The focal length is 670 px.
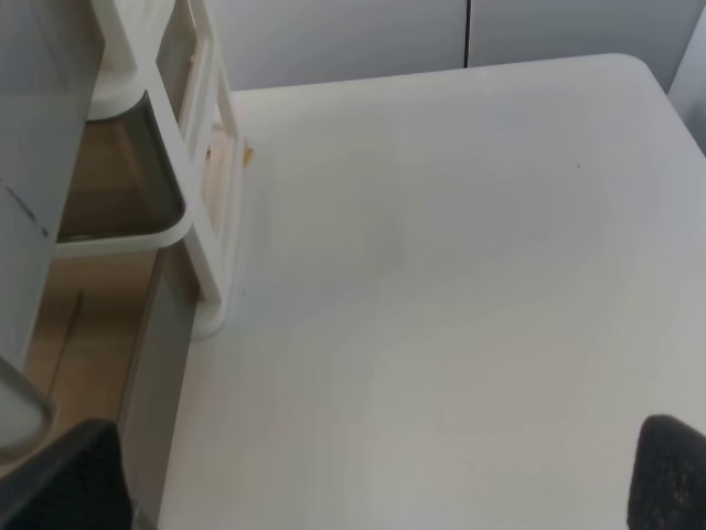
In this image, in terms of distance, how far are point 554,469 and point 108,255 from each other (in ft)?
0.931

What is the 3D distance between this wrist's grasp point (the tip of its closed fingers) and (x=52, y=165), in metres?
0.199

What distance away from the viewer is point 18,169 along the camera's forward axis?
23.8 centimetres

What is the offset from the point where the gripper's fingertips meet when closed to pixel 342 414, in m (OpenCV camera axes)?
(-0.010, 0.059, 0.283)

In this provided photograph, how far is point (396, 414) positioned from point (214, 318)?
0.441 feet

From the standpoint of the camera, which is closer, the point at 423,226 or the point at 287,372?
the point at 287,372

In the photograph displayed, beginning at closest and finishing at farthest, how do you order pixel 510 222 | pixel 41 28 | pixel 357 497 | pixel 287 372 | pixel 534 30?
1. pixel 41 28
2. pixel 357 497
3. pixel 287 372
4. pixel 510 222
5. pixel 534 30

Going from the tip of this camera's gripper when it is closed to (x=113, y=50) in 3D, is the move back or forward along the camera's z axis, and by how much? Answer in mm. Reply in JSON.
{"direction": "forward", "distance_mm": 187}

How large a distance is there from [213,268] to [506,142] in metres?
0.272

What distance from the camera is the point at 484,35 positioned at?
2.237 feet

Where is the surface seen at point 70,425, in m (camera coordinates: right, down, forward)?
(-0.171, 0.096, 0.408)

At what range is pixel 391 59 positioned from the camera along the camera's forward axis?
2.291 ft

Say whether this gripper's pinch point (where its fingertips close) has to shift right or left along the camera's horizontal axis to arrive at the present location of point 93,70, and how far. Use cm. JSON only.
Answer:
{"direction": "left", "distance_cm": 11.9}

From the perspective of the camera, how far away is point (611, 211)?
0.499 meters

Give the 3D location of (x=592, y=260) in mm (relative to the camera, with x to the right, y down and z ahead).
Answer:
(165, -5, 470)

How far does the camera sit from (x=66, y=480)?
0.100 meters

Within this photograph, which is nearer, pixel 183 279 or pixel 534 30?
pixel 183 279

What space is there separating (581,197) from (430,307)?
0.513 feet

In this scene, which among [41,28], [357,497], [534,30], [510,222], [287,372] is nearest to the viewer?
[41,28]

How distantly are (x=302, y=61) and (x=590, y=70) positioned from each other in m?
0.282

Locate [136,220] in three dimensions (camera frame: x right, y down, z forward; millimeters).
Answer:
(-119, -25, 367)

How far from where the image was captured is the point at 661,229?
0.485 metres

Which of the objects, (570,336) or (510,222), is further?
(510,222)

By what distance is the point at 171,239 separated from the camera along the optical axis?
14.74 inches

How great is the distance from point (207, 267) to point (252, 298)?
0.056 meters

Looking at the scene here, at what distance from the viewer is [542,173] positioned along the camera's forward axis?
0.529 metres

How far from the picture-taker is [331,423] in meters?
0.400
